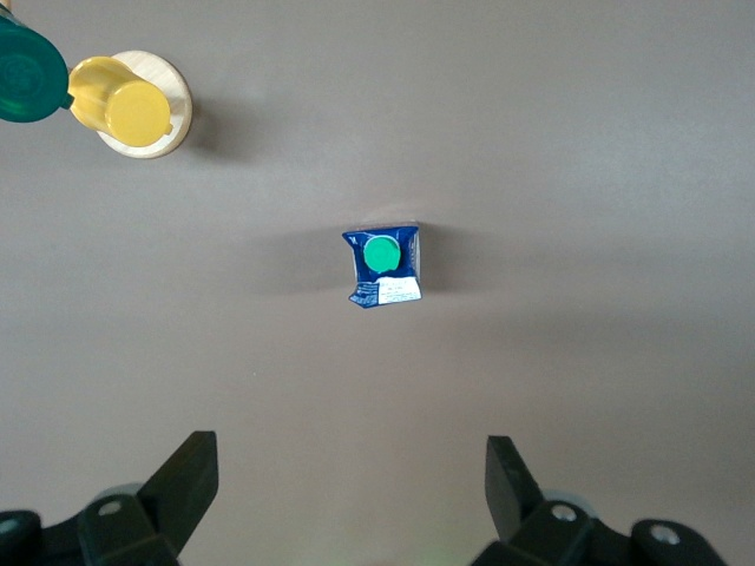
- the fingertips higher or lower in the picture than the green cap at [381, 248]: Lower.
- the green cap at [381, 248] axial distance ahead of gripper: 0.253 metres.
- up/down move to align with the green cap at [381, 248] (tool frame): Up 0.076 metres.
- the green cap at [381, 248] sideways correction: Right 0.010 metres.
